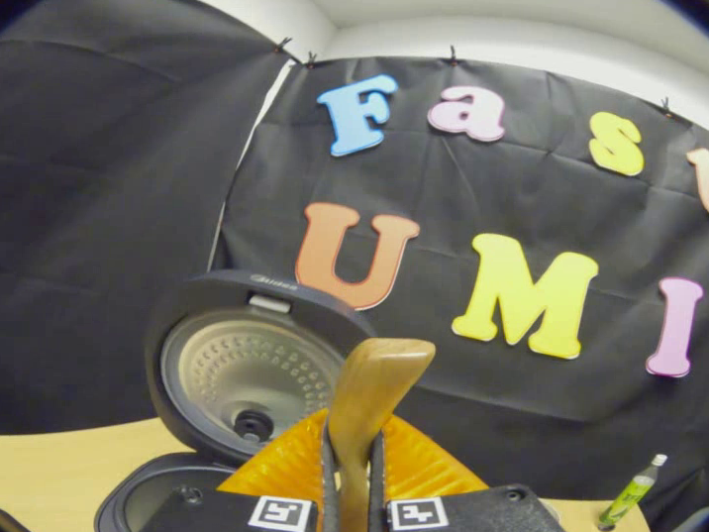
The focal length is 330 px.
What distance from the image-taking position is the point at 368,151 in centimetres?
87.2

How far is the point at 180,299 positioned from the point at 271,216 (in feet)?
2.38

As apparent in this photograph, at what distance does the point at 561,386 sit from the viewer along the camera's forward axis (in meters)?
0.61

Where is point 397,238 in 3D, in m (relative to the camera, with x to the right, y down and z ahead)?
(0.111, -0.082, 0.810)

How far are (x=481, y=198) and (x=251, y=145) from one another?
0.74m

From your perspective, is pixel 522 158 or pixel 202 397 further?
pixel 522 158

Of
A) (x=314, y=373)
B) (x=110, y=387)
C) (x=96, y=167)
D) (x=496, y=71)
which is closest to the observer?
(x=314, y=373)

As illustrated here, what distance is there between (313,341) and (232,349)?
6.4 centimetres

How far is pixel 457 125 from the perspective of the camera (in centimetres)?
80.3

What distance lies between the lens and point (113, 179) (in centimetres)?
62.7

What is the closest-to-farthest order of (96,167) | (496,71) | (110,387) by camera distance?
(96,167), (110,387), (496,71)

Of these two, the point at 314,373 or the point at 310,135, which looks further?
the point at 310,135

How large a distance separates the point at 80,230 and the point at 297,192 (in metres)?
0.63

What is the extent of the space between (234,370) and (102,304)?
2.333 ft

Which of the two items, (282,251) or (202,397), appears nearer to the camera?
(202,397)

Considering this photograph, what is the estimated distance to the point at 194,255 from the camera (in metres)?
0.84

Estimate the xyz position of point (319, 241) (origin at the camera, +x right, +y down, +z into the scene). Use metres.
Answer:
(-0.093, -0.076, 0.843)

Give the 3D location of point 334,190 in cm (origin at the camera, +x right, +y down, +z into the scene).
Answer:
(-5.6, -24.2, 87.4)

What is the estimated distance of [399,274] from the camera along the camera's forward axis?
786 millimetres

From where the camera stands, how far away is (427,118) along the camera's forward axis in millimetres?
837

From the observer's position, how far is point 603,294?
0.63 m

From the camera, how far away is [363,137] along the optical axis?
88.0 cm

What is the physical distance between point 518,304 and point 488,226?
0.772 ft
